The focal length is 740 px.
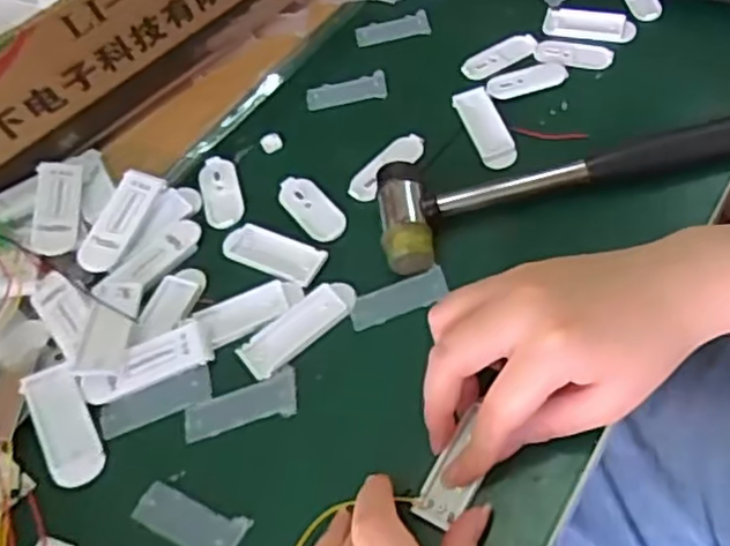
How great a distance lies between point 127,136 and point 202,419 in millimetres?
193

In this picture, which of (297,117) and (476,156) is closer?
(476,156)

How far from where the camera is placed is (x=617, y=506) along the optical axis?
0.429 meters

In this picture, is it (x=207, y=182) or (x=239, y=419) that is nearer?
(x=239, y=419)

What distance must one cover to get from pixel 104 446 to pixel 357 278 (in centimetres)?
12.9

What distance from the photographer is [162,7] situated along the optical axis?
0.437 meters

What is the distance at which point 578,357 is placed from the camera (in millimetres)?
281

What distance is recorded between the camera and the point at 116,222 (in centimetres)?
42.6

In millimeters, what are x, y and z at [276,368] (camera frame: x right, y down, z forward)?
(-37, 42, 372)

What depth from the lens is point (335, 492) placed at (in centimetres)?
33.7

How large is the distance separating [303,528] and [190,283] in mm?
139

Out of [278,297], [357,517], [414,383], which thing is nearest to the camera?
[357,517]

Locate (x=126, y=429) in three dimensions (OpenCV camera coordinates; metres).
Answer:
(-0.100, 0.067, 0.377)

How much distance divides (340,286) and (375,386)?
0.055 meters

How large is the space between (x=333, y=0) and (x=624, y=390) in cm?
34.2

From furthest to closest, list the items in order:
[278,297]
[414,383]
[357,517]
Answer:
[278,297], [414,383], [357,517]

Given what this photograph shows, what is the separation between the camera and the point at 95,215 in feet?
1.462

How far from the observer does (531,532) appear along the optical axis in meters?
0.310

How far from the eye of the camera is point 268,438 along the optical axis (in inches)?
14.06

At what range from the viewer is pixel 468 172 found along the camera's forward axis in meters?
0.405

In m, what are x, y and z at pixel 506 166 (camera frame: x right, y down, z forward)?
(0.079, -0.059, 0.400)

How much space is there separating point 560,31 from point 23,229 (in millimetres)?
321

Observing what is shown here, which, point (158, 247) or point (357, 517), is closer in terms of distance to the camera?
point (357, 517)
